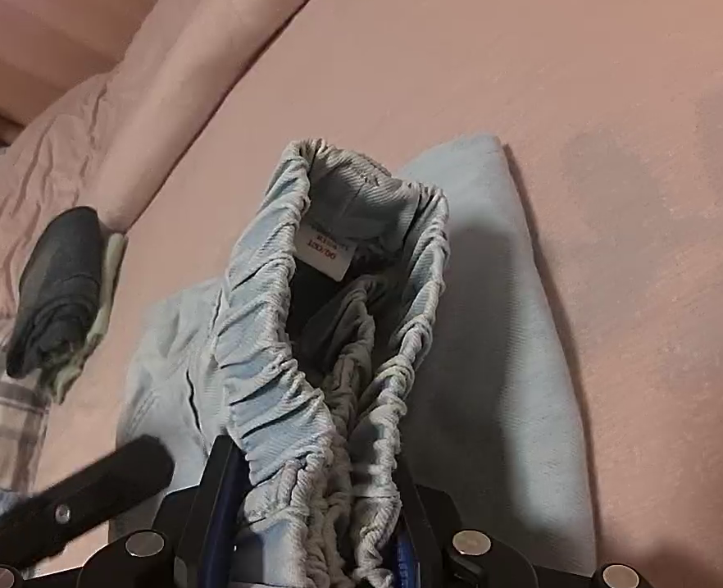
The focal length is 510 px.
Tell which is farther away: the spot at (64,364) or the spot at (720,258).
The spot at (64,364)
Where along the depth axis is the white label at (321,254), counting from the camera?
Roughly 4.8 inches
Find the depth of the spot at (684,207).
Roughly 4.3 inches
The spot at (722,493) — depth?
Roughly 3.0 inches
Work out how far the spot at (350,79) is from the camera's viewpoint.
Roughly 11.4 inches
What's the distance from my viewpoint to the spot at (692,176)?
Roughly 4.3 inches
